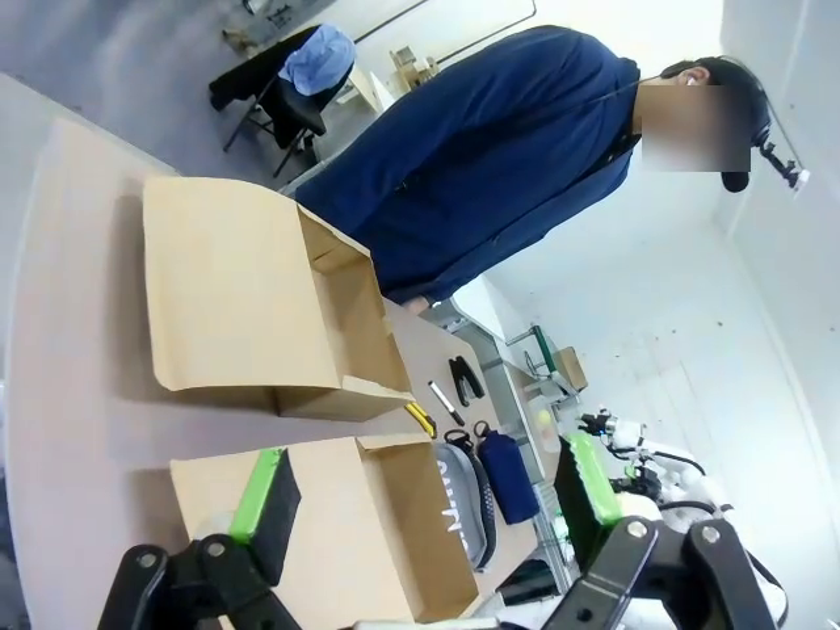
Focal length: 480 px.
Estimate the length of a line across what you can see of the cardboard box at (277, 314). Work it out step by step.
Actual size ≈ 23.5 cm
Edges: (277, 193), (277, 399)
Apparent size = 399 − 193 = 206 px
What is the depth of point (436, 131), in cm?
72.6
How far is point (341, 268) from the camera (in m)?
0.72
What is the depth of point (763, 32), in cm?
175.3
